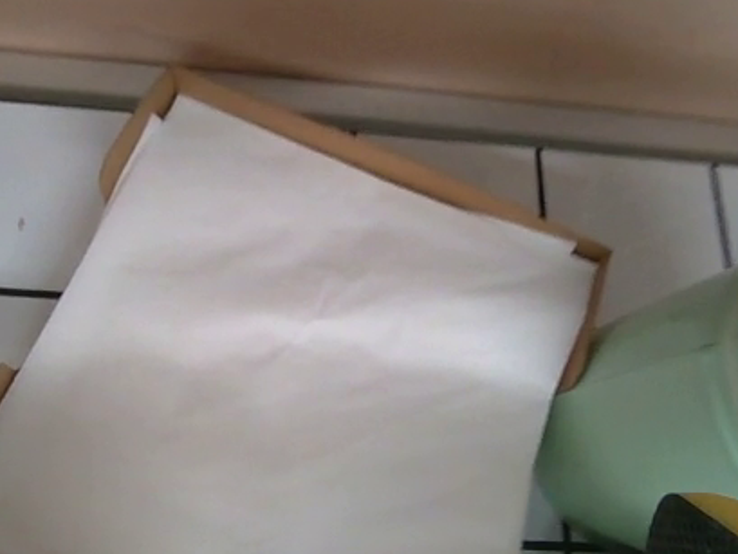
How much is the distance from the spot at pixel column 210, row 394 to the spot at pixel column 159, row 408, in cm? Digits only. 2.0
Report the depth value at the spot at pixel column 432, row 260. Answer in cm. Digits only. 30.8
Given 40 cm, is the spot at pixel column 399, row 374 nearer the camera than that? yes
